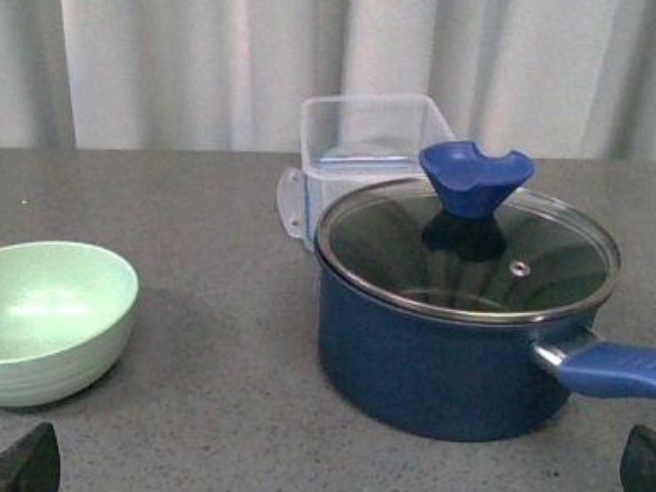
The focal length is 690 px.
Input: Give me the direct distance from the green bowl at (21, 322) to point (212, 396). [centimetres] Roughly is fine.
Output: Around 14 centimetres, point to point.
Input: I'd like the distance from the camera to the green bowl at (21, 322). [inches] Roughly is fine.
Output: About 17 inches.
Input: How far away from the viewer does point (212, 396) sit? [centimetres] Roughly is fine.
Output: Point (212, 396) sits about 40 centimetres away.
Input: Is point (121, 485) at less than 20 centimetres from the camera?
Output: nope
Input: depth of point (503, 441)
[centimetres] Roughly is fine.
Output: I'd estimate 38 centimetres.
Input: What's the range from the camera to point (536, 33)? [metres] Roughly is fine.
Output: Close to 0.73 metres.
